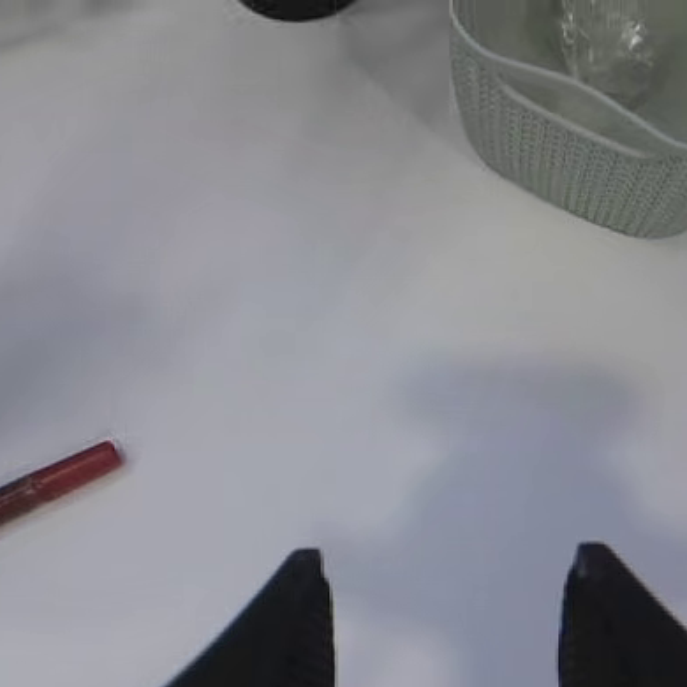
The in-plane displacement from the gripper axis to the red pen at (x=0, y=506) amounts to 7.0 inches to the left and 4.6 inches down.
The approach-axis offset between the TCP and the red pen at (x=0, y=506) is 8.3 inches.
